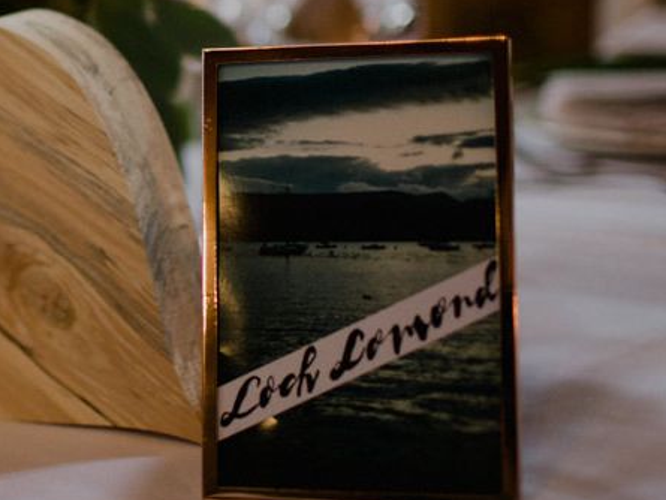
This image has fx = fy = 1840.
Give me the depth of the white diagonal banner in photo.

65.5 centimeters

What's the distance to the wooden heart decoration from the camera position?

74.2 centimeters

What's the range from the camera to the framed photograph @ (361, 276)?

66.1 centimeters

